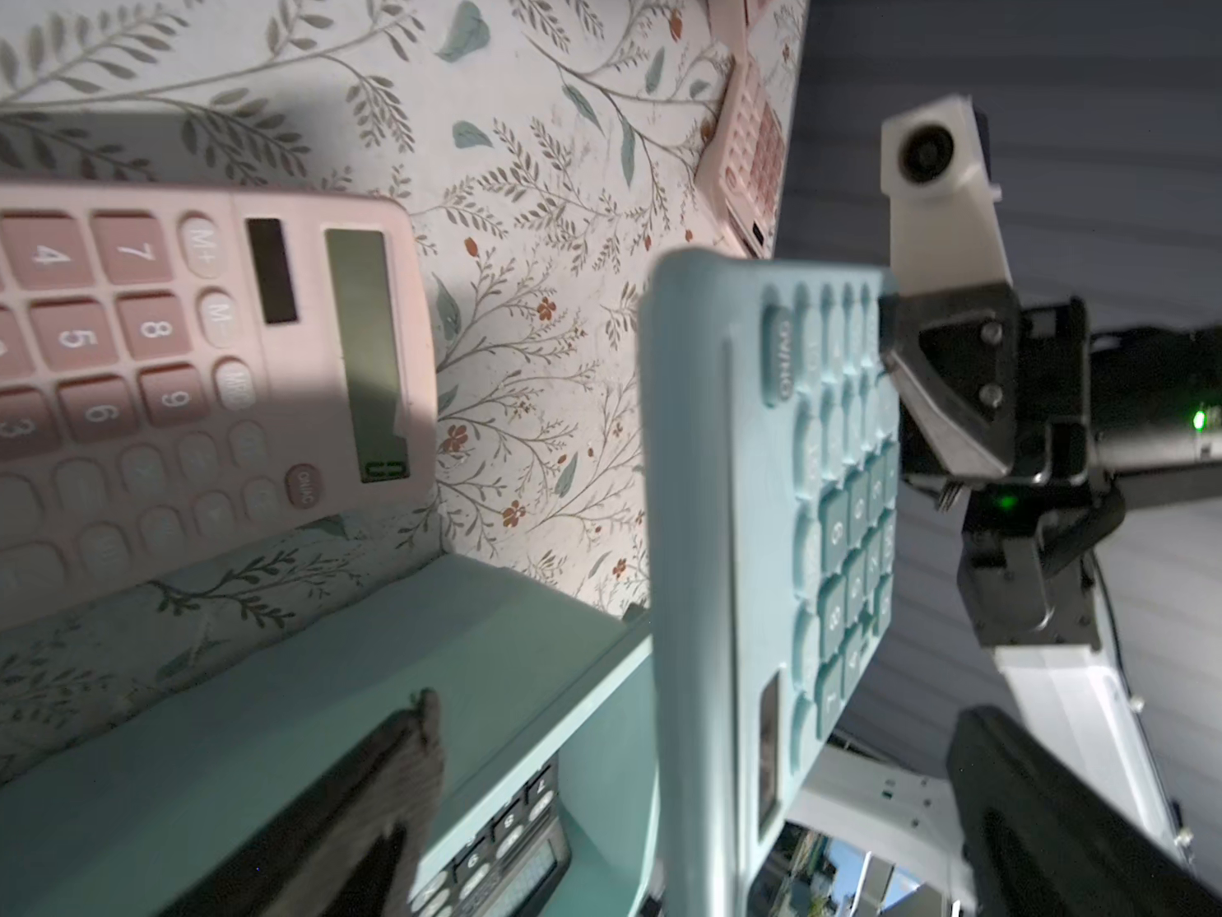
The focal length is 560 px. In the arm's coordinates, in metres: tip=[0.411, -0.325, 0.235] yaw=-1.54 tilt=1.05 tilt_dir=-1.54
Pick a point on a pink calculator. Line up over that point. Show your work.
Pink calculator: pixel (170, 366)
Going straight down, the gripper lands at: (179, 447)
Error right in the picture: about 0.006 m
Error up in the picture: about 0.025 m
Picture right, in the arm's axes = (cos(yaw), sin(yaw)) = (cos(-1.54), sin(-1.54)) = (0.031, -1.000)
Picture up, in the arm's axes = (-sin(yaw), cos(yaw)) = (1.000, 0.031)
Move = error right * picture right + error up * picture up = 0.006 * (0.031, -1.000) + 0.025 * (1.000, 0.031) = (0.025, -0.005) m
Target = tip + move = (0.411, -0.325) + (0.025, -0.005) = (0.436, -0.330) m
Length of the move = sqrt(0.025^2 + (-0.005)^2) = 0.025 m
Lined up before the move (within 0.02 m)? 0.025 >= 0.02, so no
